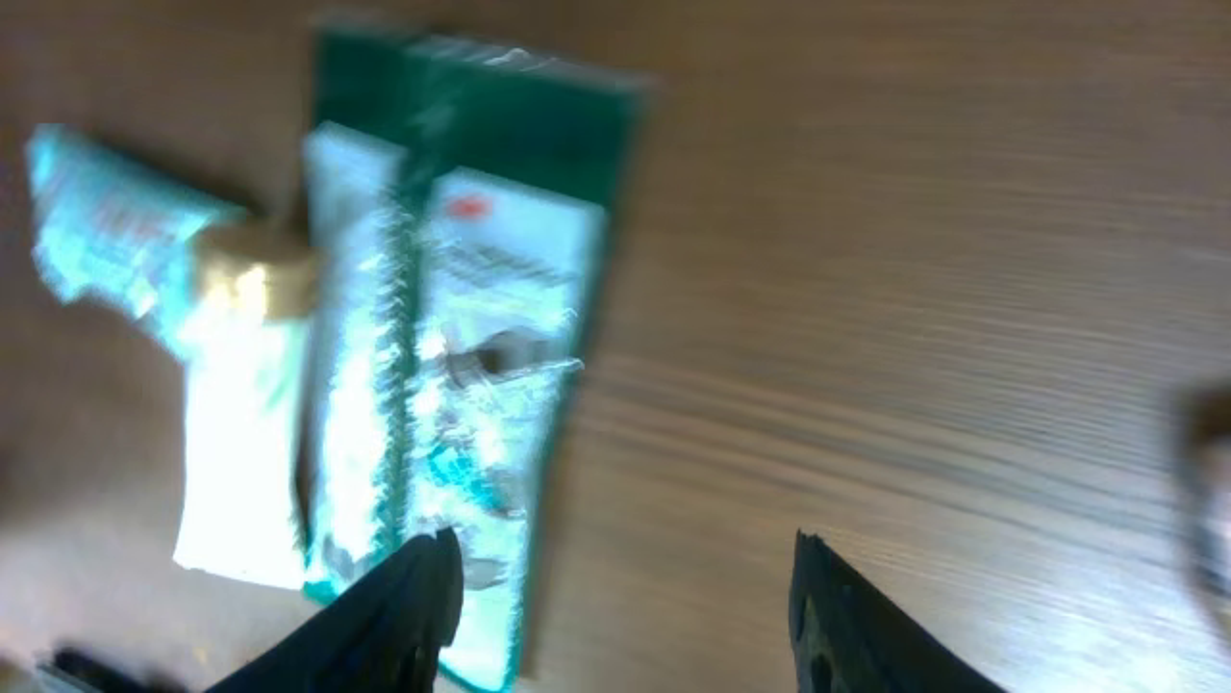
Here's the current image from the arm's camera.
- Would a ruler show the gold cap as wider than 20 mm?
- Yep.
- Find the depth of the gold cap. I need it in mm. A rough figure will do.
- The gold cap sits about 252 mm away.
